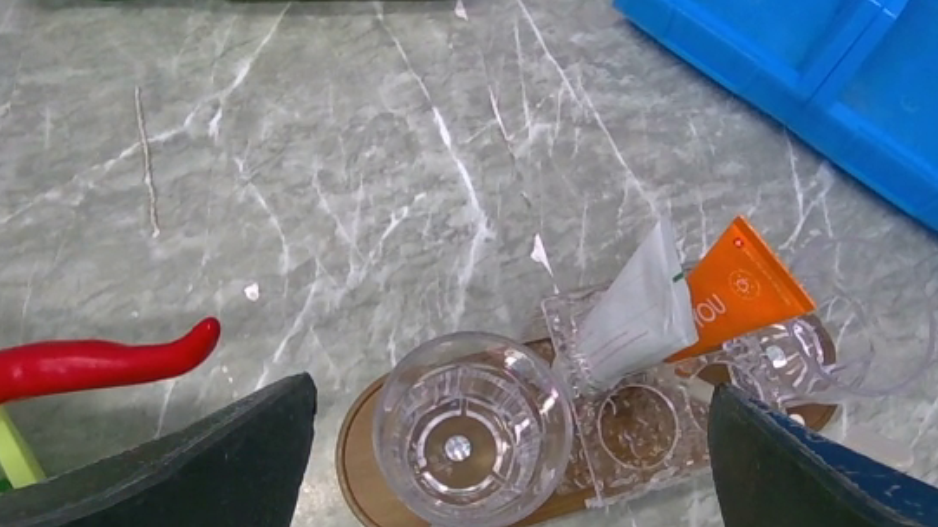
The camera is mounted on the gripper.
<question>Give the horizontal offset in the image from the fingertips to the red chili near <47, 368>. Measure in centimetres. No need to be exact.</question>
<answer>18 centimetres left</answer>
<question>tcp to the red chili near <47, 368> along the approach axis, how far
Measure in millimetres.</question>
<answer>65 millimetres</answer>
